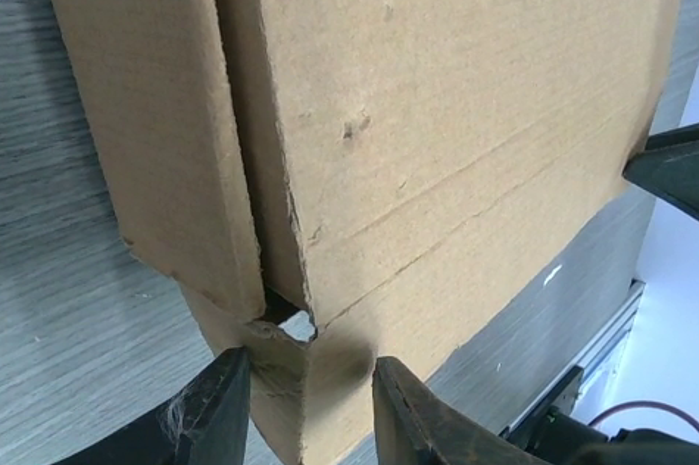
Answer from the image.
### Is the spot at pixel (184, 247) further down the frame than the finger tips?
no

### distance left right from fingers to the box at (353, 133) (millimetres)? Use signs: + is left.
-10

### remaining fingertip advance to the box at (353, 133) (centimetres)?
1.7

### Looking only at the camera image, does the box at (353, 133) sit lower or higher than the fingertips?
higher

